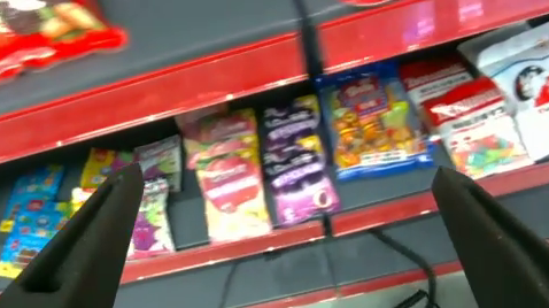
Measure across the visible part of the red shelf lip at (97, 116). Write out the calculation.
Physical size ≈ 3.9 cm
Endpoints: (90, 89), (102, 134)
Apparent size = √((102 − 90)² + (134 − 89)²) = 47 px
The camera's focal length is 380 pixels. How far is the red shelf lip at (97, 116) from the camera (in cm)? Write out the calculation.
Distance from the camera = focal length × physical size / apparent size = 380 × 3.9 / 47 = 31.5 cm
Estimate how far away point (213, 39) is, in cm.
30.6
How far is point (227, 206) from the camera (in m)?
0.684
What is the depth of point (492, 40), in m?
0.695
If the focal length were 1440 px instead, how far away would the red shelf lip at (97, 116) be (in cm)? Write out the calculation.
Distance from the camera = focal length × physical size / apparent size = 1440 × 3.9 / 47 = 119.5 cm
